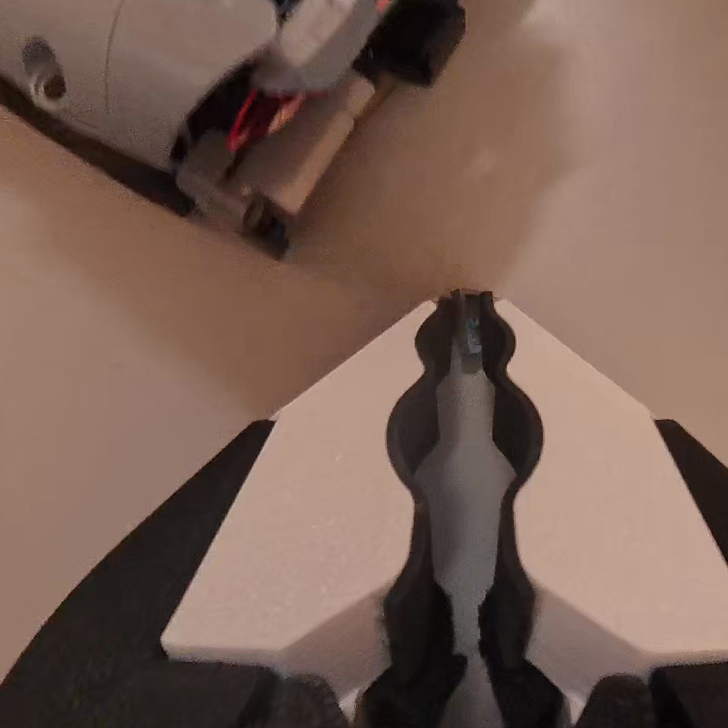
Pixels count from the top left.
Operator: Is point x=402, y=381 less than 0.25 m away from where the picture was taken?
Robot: yes
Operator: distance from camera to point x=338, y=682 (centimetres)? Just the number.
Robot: 7.0
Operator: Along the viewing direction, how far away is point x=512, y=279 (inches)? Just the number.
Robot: 6.0
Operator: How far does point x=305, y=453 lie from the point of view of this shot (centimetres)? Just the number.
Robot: 9.0
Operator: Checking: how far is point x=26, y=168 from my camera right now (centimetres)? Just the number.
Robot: 18.2
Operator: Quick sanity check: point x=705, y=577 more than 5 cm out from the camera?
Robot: yes
